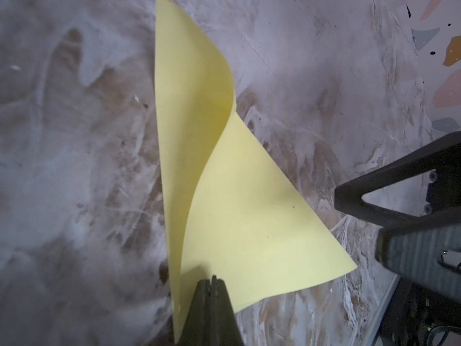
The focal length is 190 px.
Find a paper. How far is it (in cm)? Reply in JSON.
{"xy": [237, 209], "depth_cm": 10.6}
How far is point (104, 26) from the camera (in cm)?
8.1
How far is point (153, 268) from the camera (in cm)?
8.5
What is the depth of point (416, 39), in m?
0.340
